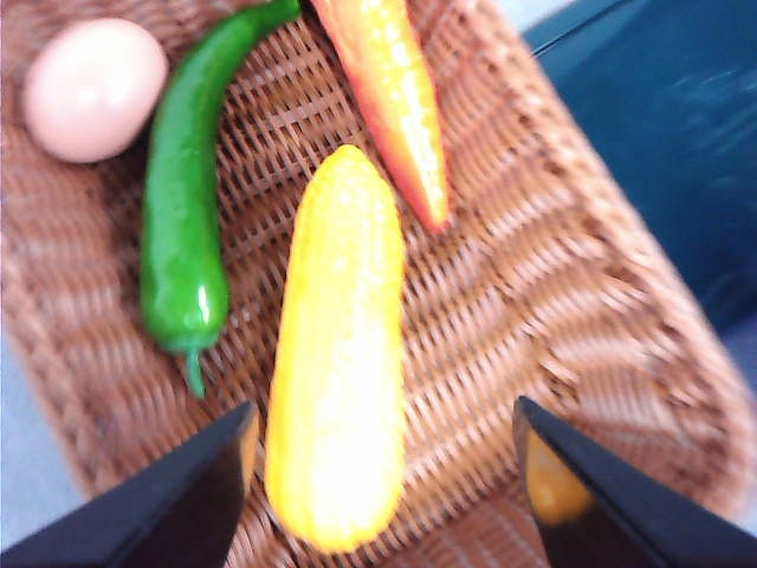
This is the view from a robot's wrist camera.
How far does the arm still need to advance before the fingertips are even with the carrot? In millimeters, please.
118

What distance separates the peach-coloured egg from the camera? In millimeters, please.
203

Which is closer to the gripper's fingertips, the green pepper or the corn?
corn

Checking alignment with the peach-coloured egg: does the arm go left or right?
left

